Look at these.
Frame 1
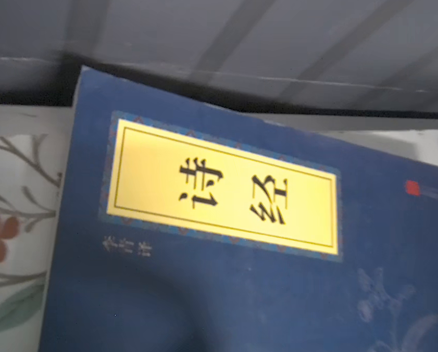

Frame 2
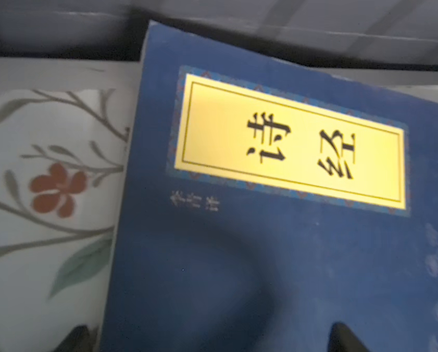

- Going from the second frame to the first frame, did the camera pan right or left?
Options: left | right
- right
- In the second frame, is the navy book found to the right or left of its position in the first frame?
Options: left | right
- right
